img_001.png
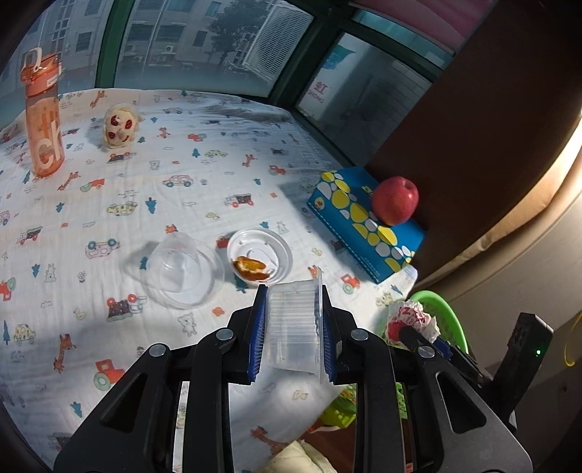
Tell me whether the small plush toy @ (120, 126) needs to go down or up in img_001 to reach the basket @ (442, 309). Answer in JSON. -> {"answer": "down"}
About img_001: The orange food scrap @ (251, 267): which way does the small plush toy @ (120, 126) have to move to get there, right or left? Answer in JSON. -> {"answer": "right"}
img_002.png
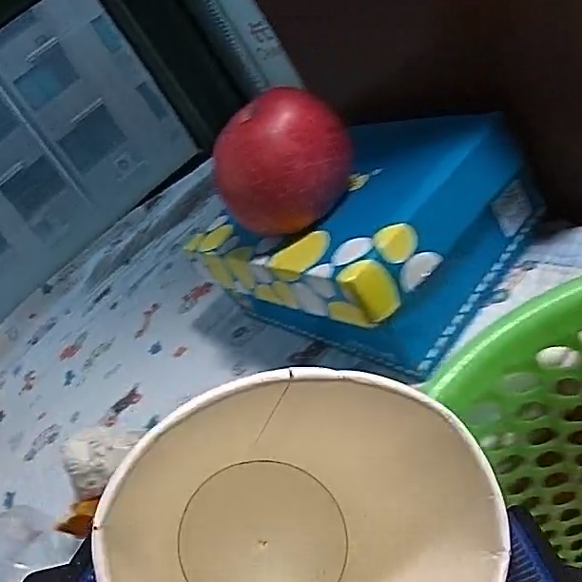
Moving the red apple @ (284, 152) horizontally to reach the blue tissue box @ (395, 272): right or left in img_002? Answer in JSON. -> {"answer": "right"}
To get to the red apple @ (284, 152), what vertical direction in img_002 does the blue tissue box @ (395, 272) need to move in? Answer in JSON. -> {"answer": "up"}
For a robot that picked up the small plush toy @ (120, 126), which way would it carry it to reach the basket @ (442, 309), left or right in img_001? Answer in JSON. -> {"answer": "right"}
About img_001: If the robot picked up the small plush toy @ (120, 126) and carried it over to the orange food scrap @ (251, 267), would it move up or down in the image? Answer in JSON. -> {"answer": "down"}
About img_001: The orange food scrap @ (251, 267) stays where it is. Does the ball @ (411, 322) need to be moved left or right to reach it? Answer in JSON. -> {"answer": "left"}
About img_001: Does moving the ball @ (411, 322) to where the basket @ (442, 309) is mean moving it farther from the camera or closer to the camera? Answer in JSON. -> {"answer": "farther"}
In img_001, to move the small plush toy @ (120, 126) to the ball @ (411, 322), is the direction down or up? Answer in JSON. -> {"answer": "down"}
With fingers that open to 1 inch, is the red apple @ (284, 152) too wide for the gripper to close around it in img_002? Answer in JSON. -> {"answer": true}
